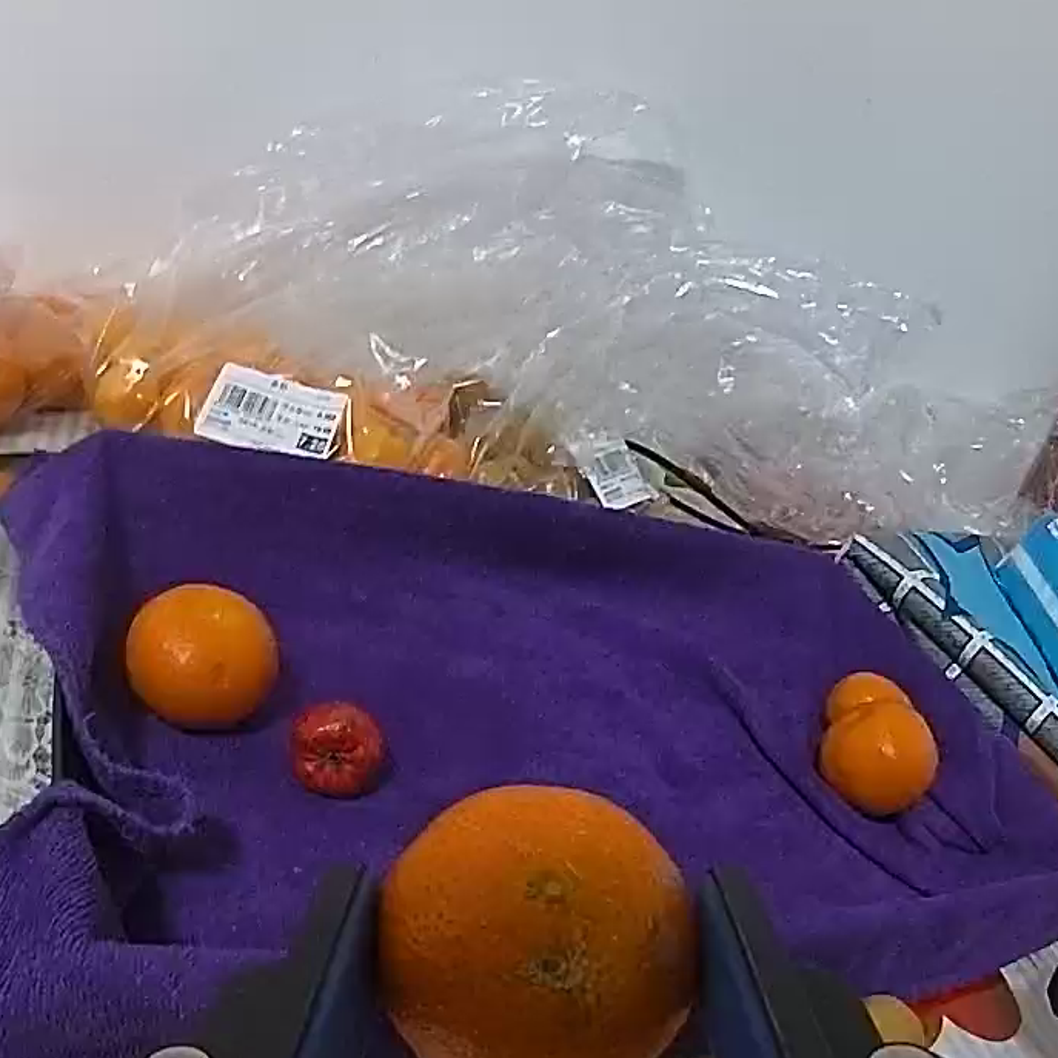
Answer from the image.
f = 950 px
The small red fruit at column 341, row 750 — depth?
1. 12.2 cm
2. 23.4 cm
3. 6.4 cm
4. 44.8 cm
2
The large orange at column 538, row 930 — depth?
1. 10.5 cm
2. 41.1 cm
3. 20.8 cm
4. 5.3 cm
1
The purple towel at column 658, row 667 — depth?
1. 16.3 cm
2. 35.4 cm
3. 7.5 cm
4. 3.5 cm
2
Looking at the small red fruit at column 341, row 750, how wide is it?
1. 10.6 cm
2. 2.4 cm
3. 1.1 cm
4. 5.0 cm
2
